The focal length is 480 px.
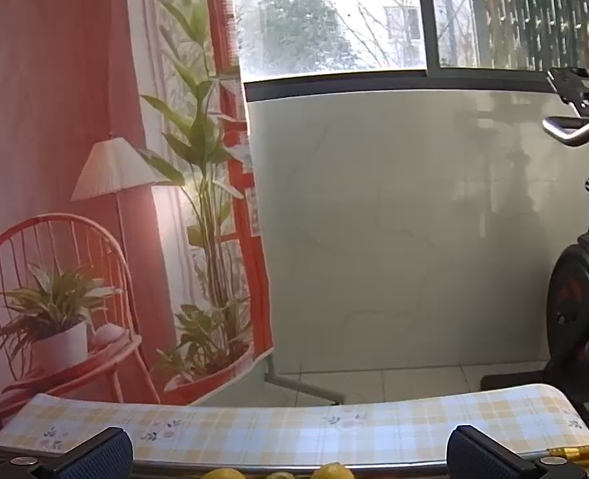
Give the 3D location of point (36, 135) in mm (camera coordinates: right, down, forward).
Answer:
(-523, -231, 883)

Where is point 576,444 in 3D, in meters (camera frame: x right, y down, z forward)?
(0.384, 0.260, 0.528)

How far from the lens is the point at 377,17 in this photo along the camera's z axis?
155.0 cm

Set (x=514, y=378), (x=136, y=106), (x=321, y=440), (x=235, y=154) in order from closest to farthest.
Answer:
(x=321, y=440), (x=136, y=106), (x=235, y=154), (x=514, y=378)

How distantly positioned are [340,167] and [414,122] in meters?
0.286

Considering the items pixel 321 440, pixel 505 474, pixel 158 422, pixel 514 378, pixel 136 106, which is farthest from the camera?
pixel 514 378

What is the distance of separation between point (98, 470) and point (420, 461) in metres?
0.549

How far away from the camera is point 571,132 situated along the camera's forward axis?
0.906m

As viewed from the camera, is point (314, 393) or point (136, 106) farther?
point (314, 393)

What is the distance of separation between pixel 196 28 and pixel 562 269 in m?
1.280

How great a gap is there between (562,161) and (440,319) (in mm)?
716

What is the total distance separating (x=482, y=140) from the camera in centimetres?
150.6

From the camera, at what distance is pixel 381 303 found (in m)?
1.649

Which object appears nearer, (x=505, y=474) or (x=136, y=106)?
(x=505, y=474)

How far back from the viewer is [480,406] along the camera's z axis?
65.4 centimetres

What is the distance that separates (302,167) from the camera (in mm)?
1573

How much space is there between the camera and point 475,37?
1590 millimetres

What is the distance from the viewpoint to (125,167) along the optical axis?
42.23 inches

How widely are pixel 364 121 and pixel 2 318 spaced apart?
1.185 m

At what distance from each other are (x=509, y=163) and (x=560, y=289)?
0.449 meters

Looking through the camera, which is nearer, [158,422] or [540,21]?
[158,422]

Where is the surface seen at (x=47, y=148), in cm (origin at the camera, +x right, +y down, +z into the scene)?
(-50.7, -20.4, 90.4)

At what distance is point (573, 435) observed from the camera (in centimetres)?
54.8
